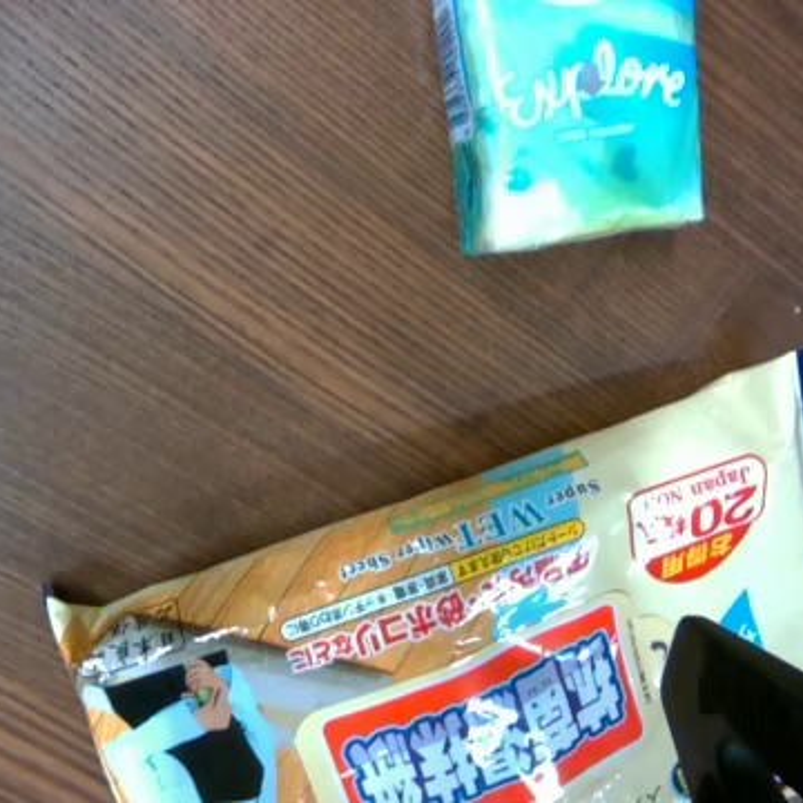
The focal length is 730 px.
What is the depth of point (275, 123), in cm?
18.0
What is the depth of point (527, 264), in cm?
19.3
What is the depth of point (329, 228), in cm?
18.7
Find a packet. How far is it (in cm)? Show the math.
Position in the image: (567, 70)
Edges: (448, 127), (697, 115)
Apparent size = √((697 - 448)² + (127 - 115)²) = 249 px
Real size ≈ 5.5 cm
Distance = focal length · real size / apparent size = 730 · 5.5 / 249 = 16.1 cm
